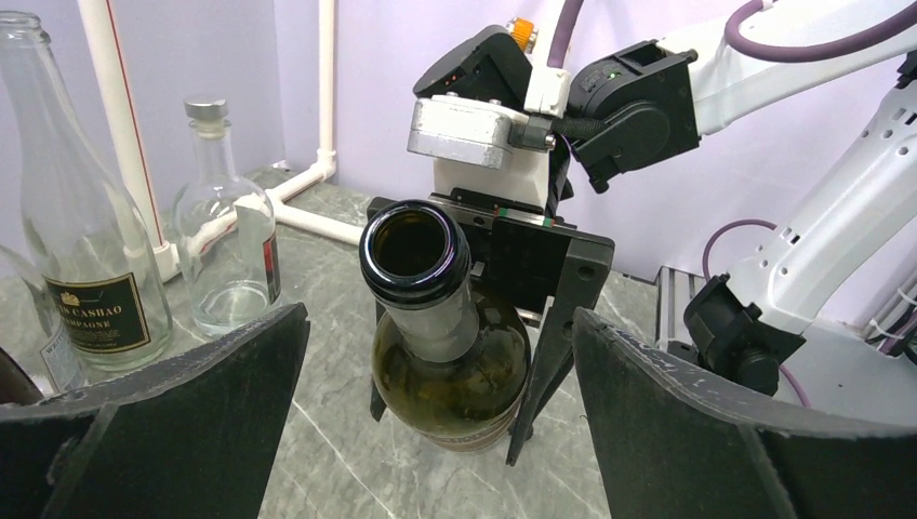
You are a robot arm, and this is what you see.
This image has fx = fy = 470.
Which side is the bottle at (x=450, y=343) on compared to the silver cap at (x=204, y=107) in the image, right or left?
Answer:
Right
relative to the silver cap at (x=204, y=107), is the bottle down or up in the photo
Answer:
Down
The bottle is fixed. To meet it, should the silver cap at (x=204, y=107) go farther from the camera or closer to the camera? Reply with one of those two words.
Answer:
Closer
